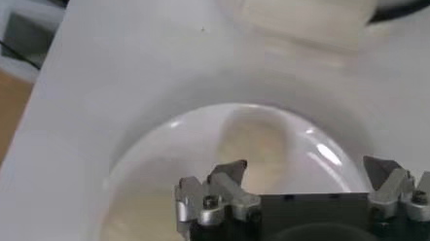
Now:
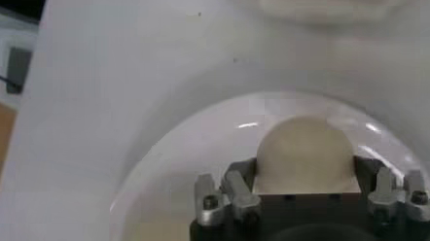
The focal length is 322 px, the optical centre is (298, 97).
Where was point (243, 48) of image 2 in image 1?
[234, 63]
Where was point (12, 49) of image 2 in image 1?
[12, 14]
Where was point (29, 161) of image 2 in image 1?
[37, 131]
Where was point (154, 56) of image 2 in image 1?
[157, 59]
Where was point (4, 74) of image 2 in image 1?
[1, 37]
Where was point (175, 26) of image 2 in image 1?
[179, 36]
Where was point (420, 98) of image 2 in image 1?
[373, 128]
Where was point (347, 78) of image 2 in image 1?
[317, 102]
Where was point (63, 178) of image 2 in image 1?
[64, 150]
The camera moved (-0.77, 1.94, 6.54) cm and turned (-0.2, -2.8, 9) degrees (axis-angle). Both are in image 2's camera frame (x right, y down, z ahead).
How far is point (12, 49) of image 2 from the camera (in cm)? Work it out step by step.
Same point in image 1: (12, 14)
Lens distortion: small
Corrected for the turn = (12, 14) rotated by (0.2, 2.8, -9) degrees = (30, 59)
Shift in x = 30 - 12 = 18 px
Pixels from centre = 30 - 298 = -268 px
Depth = (focal length * move right - pixels from centre * move ahead) / shift = (322 * (-0.77) - (-268) * 6.54) / 18 = (-247.94 - (-1752.72)) / 18 = 1504.78 / 18 = 83.6 cm
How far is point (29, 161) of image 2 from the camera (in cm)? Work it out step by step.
Same point in image 1: (37, 131)
Lens distortion: small
Corrected for the turn = (37, 131) rotated by (0.2, 2.8, -9) degrees = (70, 166)
Shift in x = 70 - 29 = 41 px
Pixels from centre = 70 - 298 = -228 px
Depth = (focal length * move right - pixels from centre * move ahead) / shift = (322 * (-0.77) - (-228) * 6.54) / 41 = (-247.94 - (-1491.12)) / 41 = 1243.18 / 41 = 30.3 cm
